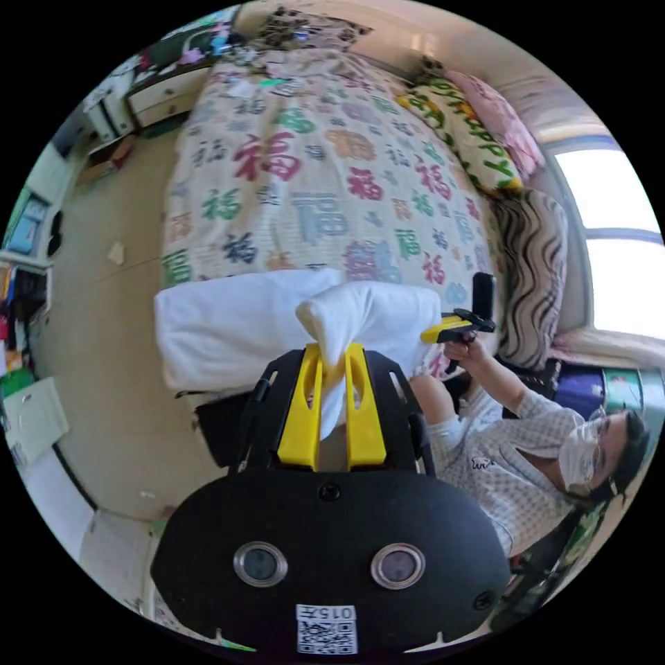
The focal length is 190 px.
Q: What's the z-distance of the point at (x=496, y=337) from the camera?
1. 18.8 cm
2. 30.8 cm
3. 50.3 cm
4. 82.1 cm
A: 4. 82.1 cm
